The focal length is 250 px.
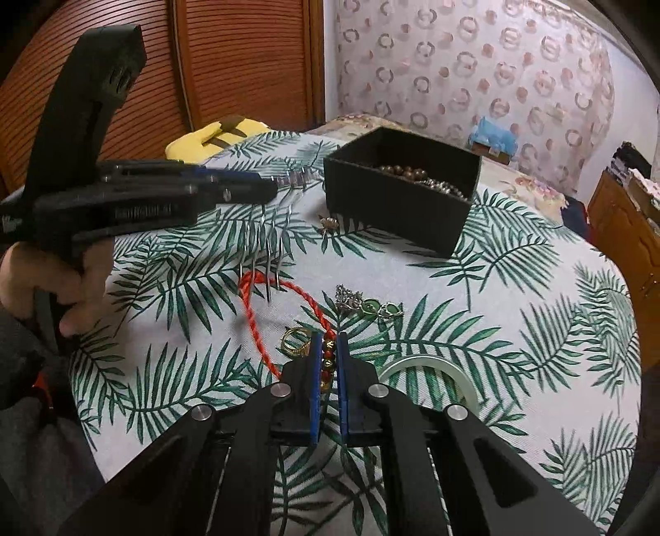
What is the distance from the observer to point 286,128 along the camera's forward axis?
3.679 feet

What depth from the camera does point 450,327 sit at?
0.159m

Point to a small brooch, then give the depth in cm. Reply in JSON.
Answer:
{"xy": [328, 223], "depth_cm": 22.0}

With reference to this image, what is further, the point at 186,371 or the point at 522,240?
the point at 522,240

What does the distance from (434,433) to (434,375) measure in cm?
8.2

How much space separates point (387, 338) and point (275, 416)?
0.337 ft

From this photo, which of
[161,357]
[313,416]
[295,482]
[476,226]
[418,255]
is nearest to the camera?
[313,416]

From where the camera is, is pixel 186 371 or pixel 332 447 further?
pixel 186 371

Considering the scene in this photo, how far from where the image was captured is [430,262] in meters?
0.197

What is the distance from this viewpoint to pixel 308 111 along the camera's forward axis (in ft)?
3.893

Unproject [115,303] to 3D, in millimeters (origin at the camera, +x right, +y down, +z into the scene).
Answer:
(-204, 25, 179)

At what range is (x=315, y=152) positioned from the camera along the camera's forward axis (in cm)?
34.3

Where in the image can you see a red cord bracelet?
(256, 313)

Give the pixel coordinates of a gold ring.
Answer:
[295, 339]

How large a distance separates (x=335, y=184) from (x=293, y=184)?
0.086m

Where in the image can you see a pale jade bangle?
(429, 371)

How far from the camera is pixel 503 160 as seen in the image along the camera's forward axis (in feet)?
4.408

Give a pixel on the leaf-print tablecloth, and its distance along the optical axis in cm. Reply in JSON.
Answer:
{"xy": [515, 329], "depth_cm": 15.2}

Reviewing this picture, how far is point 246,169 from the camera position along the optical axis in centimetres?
32.2

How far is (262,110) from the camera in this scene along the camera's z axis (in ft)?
3.084

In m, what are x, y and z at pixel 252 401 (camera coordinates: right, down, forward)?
(-0.024, 0.040, 0.072)

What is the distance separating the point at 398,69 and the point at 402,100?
27.8 centimetres
